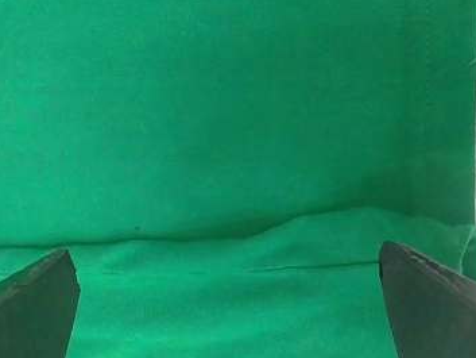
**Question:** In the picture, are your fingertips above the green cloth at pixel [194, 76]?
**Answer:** No.

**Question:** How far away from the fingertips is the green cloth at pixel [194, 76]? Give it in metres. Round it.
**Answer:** Approx. 0.07 metres.

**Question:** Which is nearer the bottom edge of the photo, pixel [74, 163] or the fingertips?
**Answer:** The fingertips.

